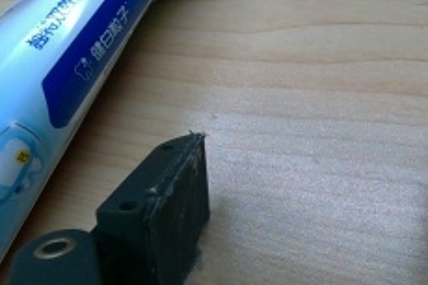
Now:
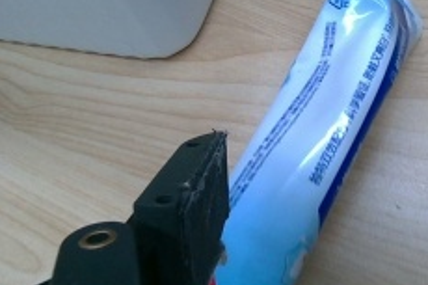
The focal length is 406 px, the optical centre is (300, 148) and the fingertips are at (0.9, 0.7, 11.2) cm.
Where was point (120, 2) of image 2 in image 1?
out of view
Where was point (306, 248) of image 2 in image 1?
[22, 140]
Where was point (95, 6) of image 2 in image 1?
out of view
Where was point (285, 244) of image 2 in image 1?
out of view
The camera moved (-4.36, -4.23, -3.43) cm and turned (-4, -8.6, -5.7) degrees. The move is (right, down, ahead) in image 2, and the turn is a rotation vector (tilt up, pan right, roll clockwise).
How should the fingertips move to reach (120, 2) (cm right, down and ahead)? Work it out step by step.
In image 1: out of view, so can't triangulate
Estimated depth ≈ 15.8 cm
Right of the camera = (x − centre x) × depth ÷ focal length = (120 − 300) × 15.8 ÷ 406 = -7.0 cm
Down from the camera = (y − centre y) × depth ÷ focal length = (2 − 148) × 15.8 ÷ 406 = -5.7 cm
Offset = (right, down, depth) − fingertips = (-7.0, -5.7, 15.8) − (0.9, 0.7, 11.2) = (-7.9, -6.4, 4.6) cm
Between the fingers? no
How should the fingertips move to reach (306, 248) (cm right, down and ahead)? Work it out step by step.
In image 1: (22, 140)
Lens distortion: small
With the camera's turn undone = (22, 140) rotated by (4, 8.6, 5.7) degrees = (106, 91)
Disparity in x = 106 − 306 = -200 px
Pixels from centre = 106 − 300 = -194 px
Depth = (focal length × move right − pixels from centre × move ahead) ÷ disparity = (406 × (-4.36) − (-194) × (-3.43)) ÷ (-200) = (-1770.16 − 665.42) ÷ (-200) = -2435.58 ÷ (-200) = 12.2 cm
Right of the camera = (x − centre x) × depth ÷ focal length = (306 − 300) × 12.2 ÷ 406 = 0.2 cm
Down from the camera = (y − centre y) × depth ÷ focal length = (248 − 148) × 12.2 ÷ 406 = 3.0 cm
Offset = (right, down, depth) − fingertips = (0.2, 3.0, 12.2) − (0.9, 0.7, 11.2) = (-0.7, 2.3, 1.0) cm
Between the fingers? no
